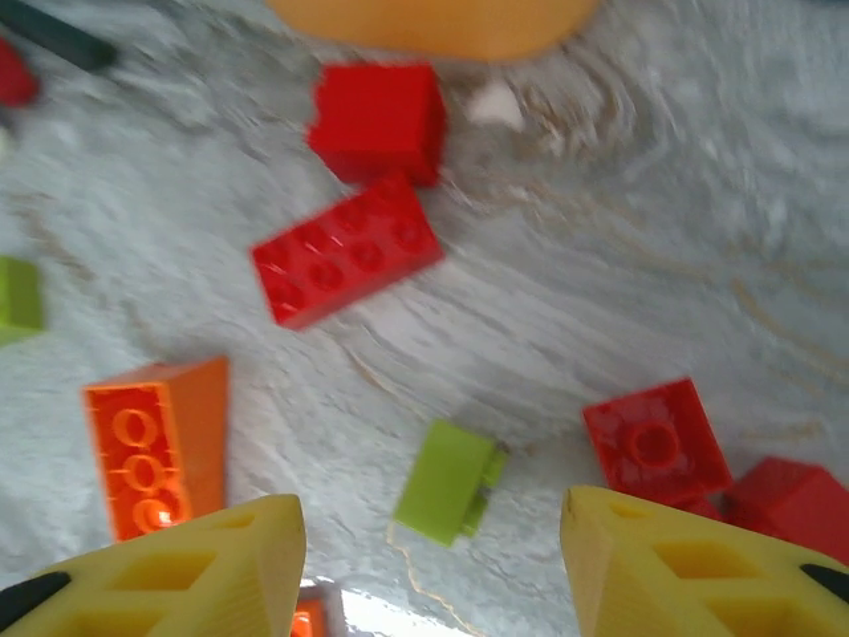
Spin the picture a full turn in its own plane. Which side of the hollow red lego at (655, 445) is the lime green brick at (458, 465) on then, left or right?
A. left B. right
A.
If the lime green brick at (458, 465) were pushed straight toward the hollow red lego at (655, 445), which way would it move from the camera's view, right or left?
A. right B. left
A.
